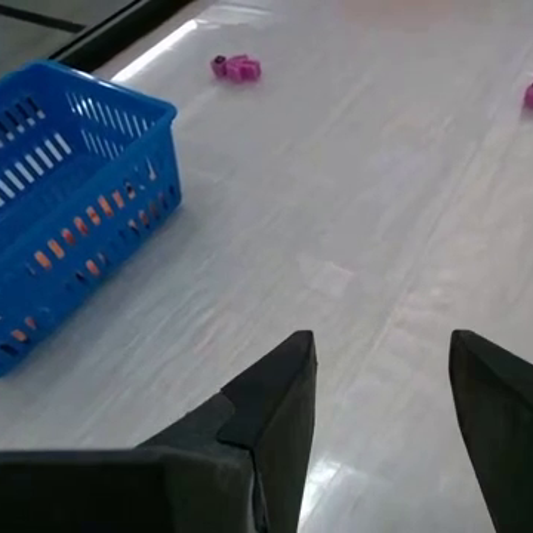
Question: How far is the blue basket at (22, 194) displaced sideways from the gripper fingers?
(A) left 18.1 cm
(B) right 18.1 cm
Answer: A

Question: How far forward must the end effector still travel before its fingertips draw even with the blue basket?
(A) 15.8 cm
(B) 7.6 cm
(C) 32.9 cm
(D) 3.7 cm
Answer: A

